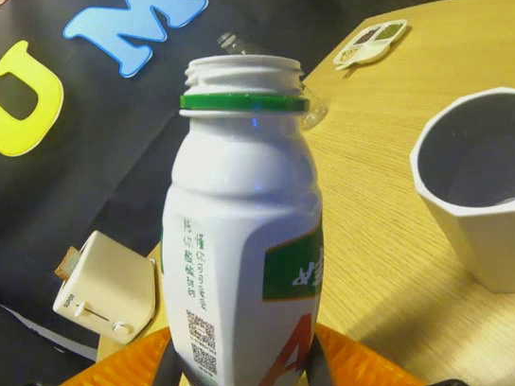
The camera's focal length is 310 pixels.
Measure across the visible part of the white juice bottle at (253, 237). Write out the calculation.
Physical size ≈ 4.9 cm
Opposite edges: (162, 237), (322, 237)
Size in pixels = 322 - 162 = 160 px
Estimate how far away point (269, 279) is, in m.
0.088
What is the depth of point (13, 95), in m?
0.578
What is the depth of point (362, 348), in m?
0.110
